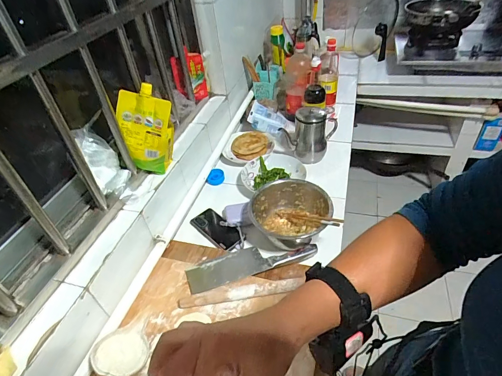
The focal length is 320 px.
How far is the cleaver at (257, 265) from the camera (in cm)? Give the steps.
Opposite edges: (188, 284), (315, 244)
True span ≈ 32.2 cm
Span in pixels = √((315 - 188)² + (284 - 244)²) = 133 px
Distance = focal length × true span / span in pixels = 320 × 32.2 / 133 = 77.5 cm
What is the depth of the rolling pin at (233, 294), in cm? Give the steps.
Opposite edges: (177, 302), (304, 281)
True span ≈ 27.6 cm
Span in pixels = √((304 - 177)² + (302 - 281)²) = 129 px
Distance = focal length × true span / span in pixels = 320 × 27.6 / 129 = 68.5 cm
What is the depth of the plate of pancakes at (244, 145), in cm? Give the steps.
Opposite edges: (222, 156), (271, 135)
True span ≈ 18.5 cm
Span in pixels = √((271 - 222)² + (156 - 135)²) = 53 px
Distance = focal length × true span / span in pixels = 320 × 18.5 / 53 = 111.7 cm
